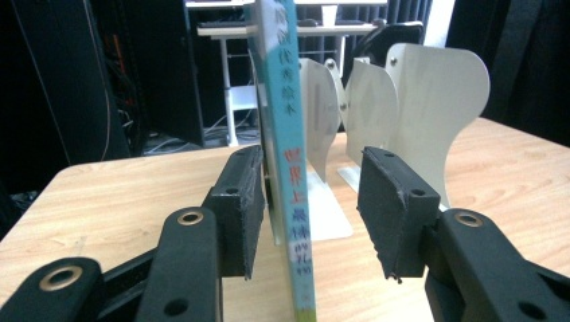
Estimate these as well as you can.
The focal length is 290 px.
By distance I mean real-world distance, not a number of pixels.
Between the spot at pixel (281, 158) and the spot at pixel (297, 175), how far is it? 1.1 cm.
Between the spot at pixel (317, 55) and the spot at pixel (394, 285), how far is it? 198.3 cm.
Between the spot at pixel (221, 128) and the spot at pixel (340, 189), how far is it? 177.5 cm.
Less than 90 cm from the camera: is that where the spot at pixel (340, 189) is? Answer yes or no. Yes.
Depth reading at the spot at pixel (221, 128)? 205.7 cm.
For the spot at pixel (137, 120) and the spot at pixel (394, 285), whose distance to the camera is larger? The spot at pixel (137, 120).
Depth to the spot at pixel (317, 55), please. 203.5 cm.
From where this photo was taken, how far away is the spot at pixel (297, 175)? 10.1 cm.
